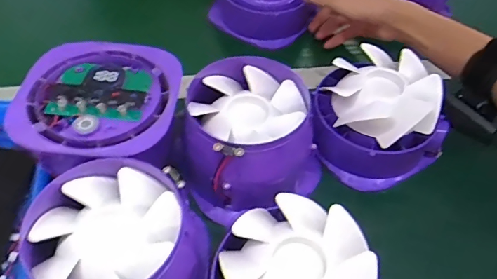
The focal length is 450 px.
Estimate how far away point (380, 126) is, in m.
0.432
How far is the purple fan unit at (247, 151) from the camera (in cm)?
44.5
